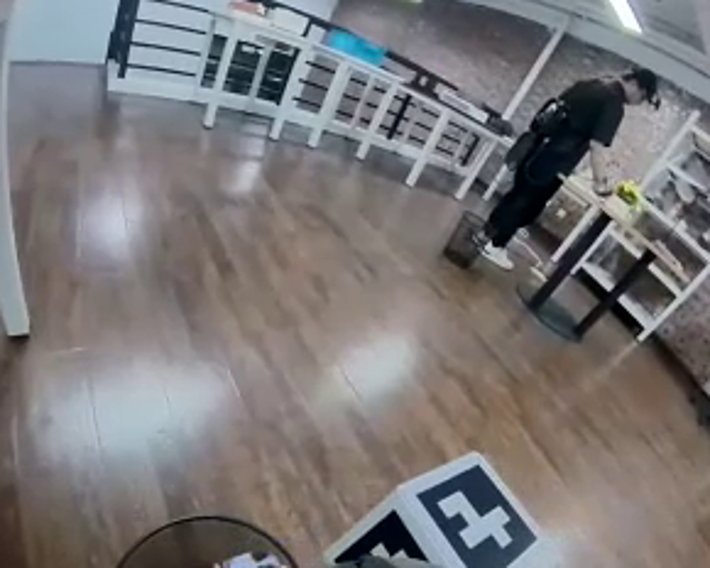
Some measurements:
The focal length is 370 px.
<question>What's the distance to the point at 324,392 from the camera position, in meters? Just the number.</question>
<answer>0.97</answer>
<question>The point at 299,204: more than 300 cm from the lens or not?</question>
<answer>No</answer>
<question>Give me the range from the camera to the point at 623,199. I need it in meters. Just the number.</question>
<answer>1.72</answer>
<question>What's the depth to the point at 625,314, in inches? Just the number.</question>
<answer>126</answer>
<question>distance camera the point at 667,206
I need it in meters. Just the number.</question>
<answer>3.05</answer>
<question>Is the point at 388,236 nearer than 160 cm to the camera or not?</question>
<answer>No</answer>
